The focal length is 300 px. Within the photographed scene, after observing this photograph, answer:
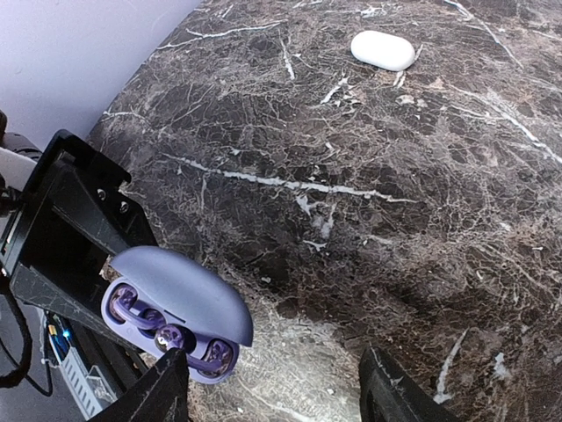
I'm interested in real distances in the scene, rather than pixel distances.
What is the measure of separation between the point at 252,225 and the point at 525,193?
219 millimetres

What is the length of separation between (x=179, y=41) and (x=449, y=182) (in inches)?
19.46

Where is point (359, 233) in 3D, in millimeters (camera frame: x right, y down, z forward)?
(63, 16, 211)

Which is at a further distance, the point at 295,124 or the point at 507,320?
the point at 295,124

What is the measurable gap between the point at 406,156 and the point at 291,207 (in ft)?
0.332

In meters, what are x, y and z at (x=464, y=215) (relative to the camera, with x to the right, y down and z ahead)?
(0.134, 0.003, 0.182)

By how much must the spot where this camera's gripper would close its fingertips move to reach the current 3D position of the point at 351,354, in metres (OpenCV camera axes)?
(0.052, 0.043, 0.086)

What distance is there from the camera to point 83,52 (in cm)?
43.7

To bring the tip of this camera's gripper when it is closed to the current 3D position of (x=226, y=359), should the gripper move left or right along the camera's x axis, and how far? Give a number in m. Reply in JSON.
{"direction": "left", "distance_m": 0.019}

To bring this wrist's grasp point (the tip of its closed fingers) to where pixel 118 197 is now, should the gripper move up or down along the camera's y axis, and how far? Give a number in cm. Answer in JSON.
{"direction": "up", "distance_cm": 6.0}

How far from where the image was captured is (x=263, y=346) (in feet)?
0.677

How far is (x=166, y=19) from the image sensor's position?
532 millimetres

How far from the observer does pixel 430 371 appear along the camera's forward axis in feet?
0.506

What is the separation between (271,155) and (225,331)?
0.199 m

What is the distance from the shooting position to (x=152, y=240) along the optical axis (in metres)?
0.156

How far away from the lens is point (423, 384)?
0.500 ft

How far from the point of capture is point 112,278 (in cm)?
29.9

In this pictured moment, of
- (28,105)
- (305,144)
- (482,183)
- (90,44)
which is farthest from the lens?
(90,44)

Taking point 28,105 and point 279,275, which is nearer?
point 279,275

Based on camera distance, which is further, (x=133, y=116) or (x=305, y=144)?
(x=133, y=116)

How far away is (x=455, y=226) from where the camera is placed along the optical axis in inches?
7.16

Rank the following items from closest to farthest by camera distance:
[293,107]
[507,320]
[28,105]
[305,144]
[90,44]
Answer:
[507,320] → [305,144] → [293,107] → [28,105] → [90,44]

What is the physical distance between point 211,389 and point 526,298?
9.44 inches

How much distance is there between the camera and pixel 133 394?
0.062 meters

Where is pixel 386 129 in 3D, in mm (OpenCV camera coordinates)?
(95, -68, 232)

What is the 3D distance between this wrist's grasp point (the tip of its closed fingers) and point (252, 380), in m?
0.129

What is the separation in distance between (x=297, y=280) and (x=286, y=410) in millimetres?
97
